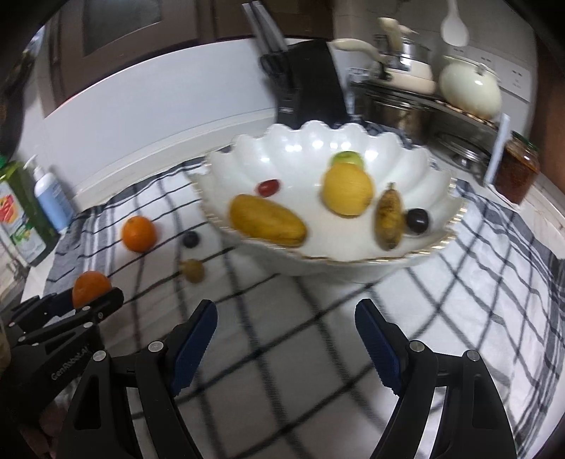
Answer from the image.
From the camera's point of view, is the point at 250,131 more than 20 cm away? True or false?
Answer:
True.
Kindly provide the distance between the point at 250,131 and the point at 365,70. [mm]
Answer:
364 mm.
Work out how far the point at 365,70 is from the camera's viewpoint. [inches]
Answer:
16.6 in.
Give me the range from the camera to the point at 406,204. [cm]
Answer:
23.5 cm.
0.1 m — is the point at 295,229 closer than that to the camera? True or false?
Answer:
False.
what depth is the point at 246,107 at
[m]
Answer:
0.424 m.
